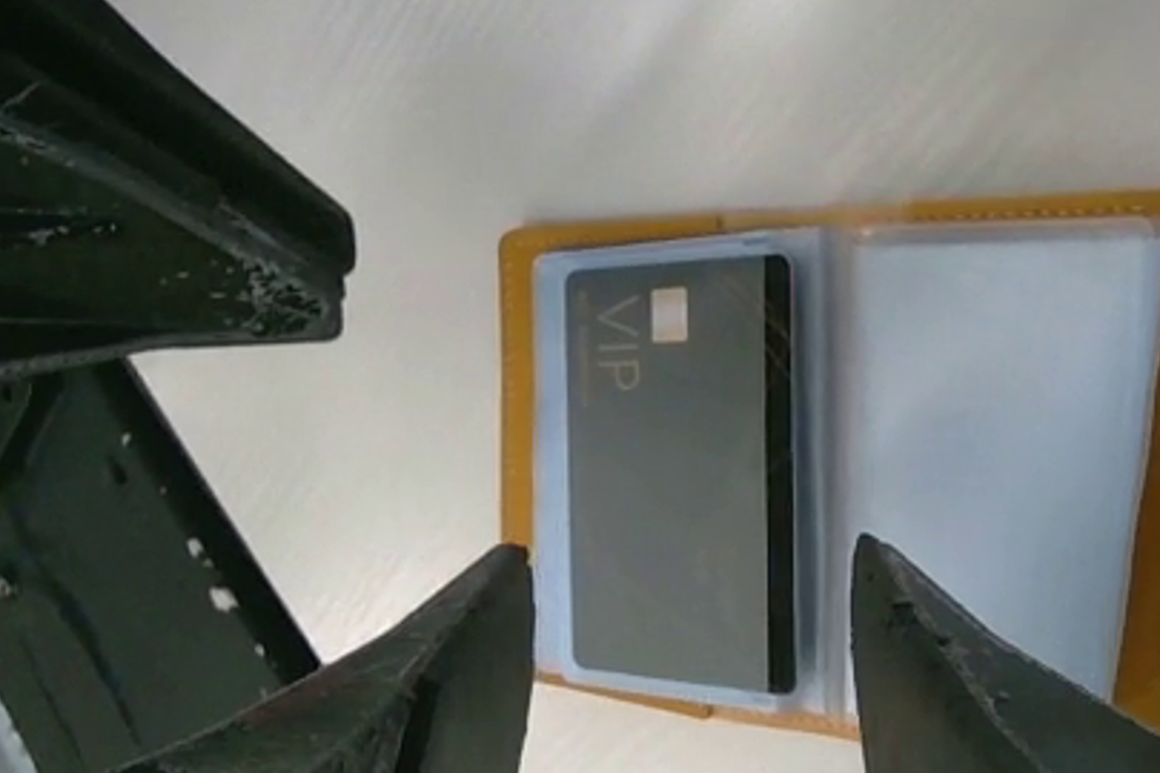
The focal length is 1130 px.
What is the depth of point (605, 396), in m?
0.240
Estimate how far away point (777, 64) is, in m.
0.225
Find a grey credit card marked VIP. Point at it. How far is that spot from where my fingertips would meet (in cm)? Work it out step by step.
Where the fingertips would meet: pixel (693, 568), depth ~ 14.9 cm
Grey credit card marked VIP: pixel (680, 347), depth ~ 22.8 cm
Ahead = object depth - fingertip depth = 22.8 - 14.9 = 7.9 cm
Right of the fingertips ~ -0.5 cm
Down from the fingertips ~ -3.4 cm
Straight-line distance = sqrt(ahead**2 + right**2 + down**2) = sqrt(7.9**2 + (-0.5)**2 + (-3.4)**2) = 8.6 cm
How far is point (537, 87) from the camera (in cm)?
25.6
